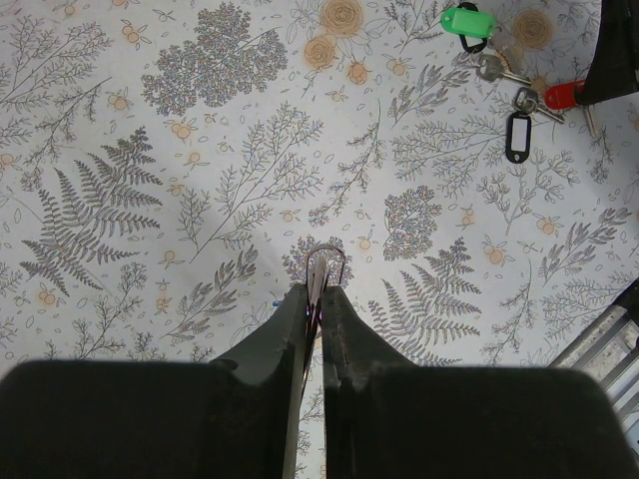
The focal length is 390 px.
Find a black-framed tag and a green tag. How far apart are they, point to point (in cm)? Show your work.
Black-framed tag: at (520, 124), depth ≈ 35.7 cm
Green tag: at (457, 20), depth ≈ 35.4 cm
Difference in the image plane ≈ 11.2 cm
Depth difference = 35.7 - 35.4 = 0.3 cm
Total distance = √(difference in the image plane² + depth difference²) = √(11.2² + 0.3²) = 11.2 cm
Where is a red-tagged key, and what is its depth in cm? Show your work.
Position in the image: (560, 95)
Edges: (563, 83), (568, 108)
Apparent span = √((568 - 563)² + (108 - 83)²) = 25 px
Physical span ≈ 2.3 cm
Distance from the camera = focal length × physical span / apparent span = 390 × 2.3 / 25 = 35.9 cm
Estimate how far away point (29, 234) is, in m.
0.326
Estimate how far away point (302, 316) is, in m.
0.107
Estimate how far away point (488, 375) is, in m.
0.033
